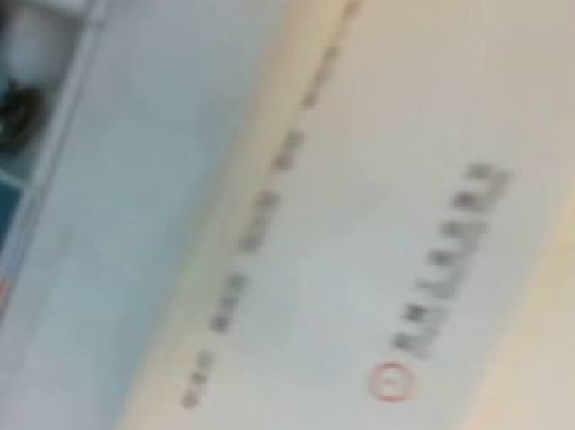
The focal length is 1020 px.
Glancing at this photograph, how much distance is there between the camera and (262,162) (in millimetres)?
172

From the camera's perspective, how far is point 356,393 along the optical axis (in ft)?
0.558

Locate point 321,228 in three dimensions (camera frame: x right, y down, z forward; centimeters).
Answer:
(0.6, 0.2, 17.1)

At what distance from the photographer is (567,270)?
0.556ft

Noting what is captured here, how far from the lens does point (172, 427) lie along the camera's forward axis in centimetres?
17.5

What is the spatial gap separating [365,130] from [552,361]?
48 millimetres

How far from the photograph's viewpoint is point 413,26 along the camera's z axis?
16.9 cm

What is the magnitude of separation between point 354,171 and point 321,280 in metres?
0.019

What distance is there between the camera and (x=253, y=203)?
0.567 feet

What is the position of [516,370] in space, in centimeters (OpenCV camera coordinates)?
(3.7, 2.6, 17.1)

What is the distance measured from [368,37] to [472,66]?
1.7 cm

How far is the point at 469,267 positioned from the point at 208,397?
0.049 m

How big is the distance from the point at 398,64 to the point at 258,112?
23 millimetres

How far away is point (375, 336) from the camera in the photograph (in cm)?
17.0

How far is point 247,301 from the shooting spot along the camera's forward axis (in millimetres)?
173

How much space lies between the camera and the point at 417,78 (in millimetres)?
169

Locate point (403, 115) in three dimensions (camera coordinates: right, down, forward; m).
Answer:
(0.018, -0.016, 0.169)

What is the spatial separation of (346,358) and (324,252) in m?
0.018
